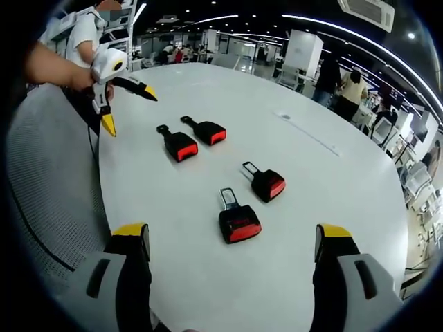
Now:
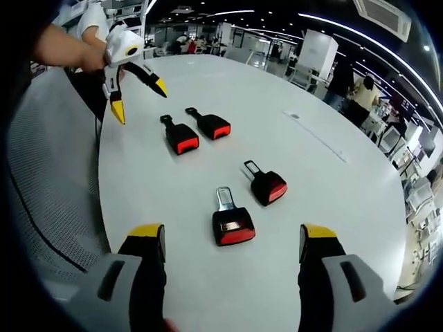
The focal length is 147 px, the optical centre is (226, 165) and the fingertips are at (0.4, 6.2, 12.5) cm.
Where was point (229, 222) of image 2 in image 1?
[236, 220]
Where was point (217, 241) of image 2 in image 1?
[225, 238]
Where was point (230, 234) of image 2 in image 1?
[238, 231]
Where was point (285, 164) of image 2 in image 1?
[281, 163]
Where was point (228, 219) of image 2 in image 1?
[235, 217]
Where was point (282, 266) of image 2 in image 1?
[290, 259]
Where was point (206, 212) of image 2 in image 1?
[212, 213]
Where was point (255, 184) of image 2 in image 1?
[254, 183]
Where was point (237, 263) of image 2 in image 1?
[246, 258]
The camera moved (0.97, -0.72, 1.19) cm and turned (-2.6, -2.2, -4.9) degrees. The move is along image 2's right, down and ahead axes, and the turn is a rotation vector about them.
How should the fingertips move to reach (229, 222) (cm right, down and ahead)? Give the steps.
Match in image 1: (236, 220)
Lens distortion: small
Corrected for the turn = (236, 220) rotated by (2.6, 2.2, 4.9) degrees = (237, 214)
Parallax in x = 237 - 229 = 8 px, too small to triangulate
Estimated depth: about 17.8 cm
Right of the camera: about 0.4 cm
Down from the camera: about 7.4 cm
Offset = (right, down, depth) - fingertips = (0.4, 7.4, 17.8) - (0.4, 6.2, 12.5) = (0.0, 1.2, 5.3) cm
Between the fingers? no
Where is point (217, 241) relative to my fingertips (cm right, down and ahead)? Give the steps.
Match in image 1: (225, 238)
Lens distortion: small
Corrected for the turn = (225, 238) rotated by (2.6, 2.2, 4.9) degrees = (225, 230)
Parallax in y = 230 - 241 = -11 px
Pixels from centre = 230 - 165 = 65 px
Depth = (focal length * move down - pixels from centre * move ahead) / parallax = (147 * (-0.72) - 65 * 1.19) / (-11) = (-105.84 - 77.35) / (-11) = -183.19 / (-11) = 16.7 cm
Right of the camera: about -1.2 cm
Down from the camera: about 9.6 cm
Offset = (right, down, depth) - fingertips = (-1.2, 9.6, 16.7) - (0.4, 6.2, 12.5) = (-1.6, 3.4, 4.2) cm
Between the fingers? no
